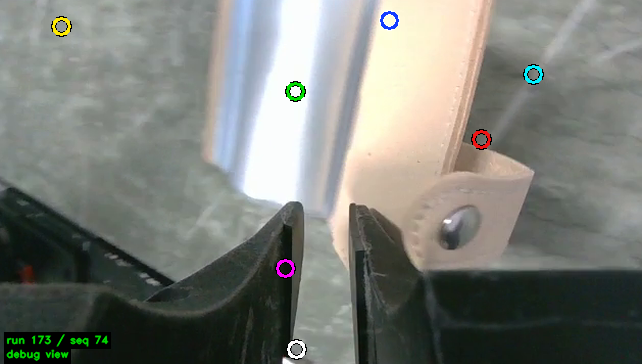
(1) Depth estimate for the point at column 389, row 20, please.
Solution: about 0.140 metres
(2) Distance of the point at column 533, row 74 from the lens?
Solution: about 0.146 metres
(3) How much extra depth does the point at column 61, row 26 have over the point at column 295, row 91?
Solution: about 0.113 metres
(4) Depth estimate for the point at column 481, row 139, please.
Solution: about 0.160 metres
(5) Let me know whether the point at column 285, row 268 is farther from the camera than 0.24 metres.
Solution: nope
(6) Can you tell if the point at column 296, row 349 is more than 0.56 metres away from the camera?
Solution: nope
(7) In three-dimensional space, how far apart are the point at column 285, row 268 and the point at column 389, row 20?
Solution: about 0.085 metres
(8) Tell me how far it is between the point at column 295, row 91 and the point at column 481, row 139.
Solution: about 0.073 metres
